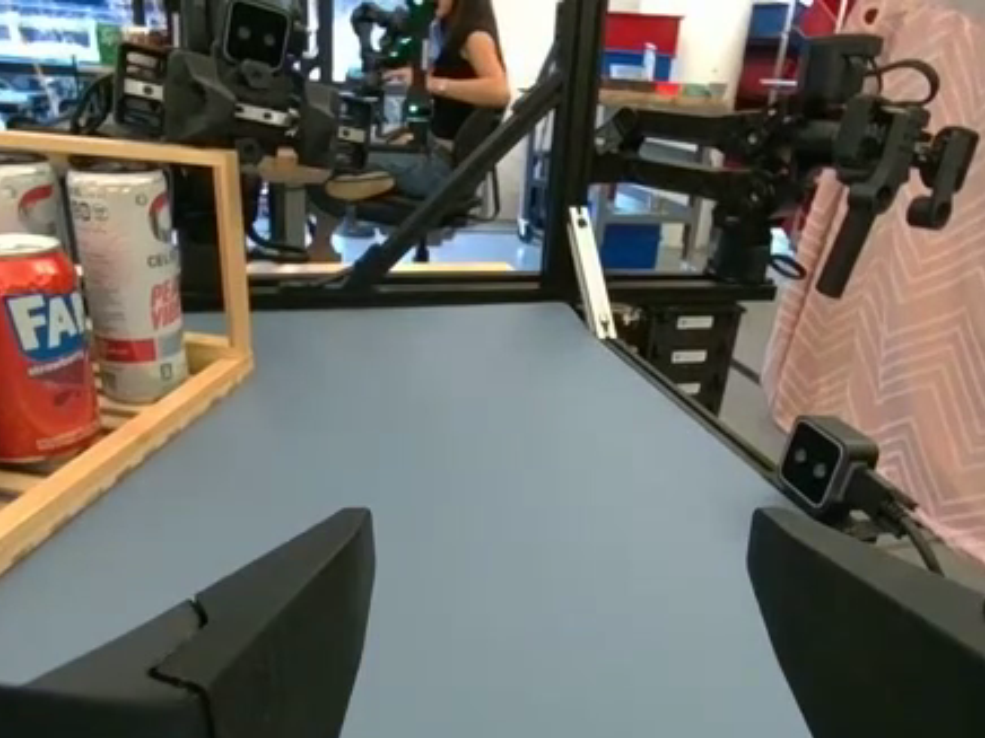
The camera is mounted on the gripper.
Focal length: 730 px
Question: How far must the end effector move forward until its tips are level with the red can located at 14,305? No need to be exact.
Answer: 27 cm.

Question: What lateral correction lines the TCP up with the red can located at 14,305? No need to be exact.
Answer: 26 cm to the left.

